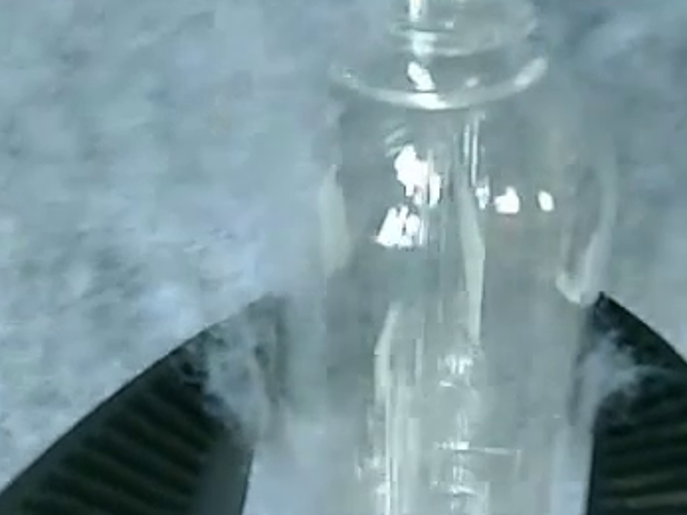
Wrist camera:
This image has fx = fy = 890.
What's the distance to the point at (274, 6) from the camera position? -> about 108 mm
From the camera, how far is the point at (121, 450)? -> about 102 mm
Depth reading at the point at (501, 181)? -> about 122 mm
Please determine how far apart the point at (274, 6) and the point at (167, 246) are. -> about 38 mm
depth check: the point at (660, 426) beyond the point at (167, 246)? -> no
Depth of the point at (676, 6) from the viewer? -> about 119 mm
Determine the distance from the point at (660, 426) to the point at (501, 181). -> about 38 mm
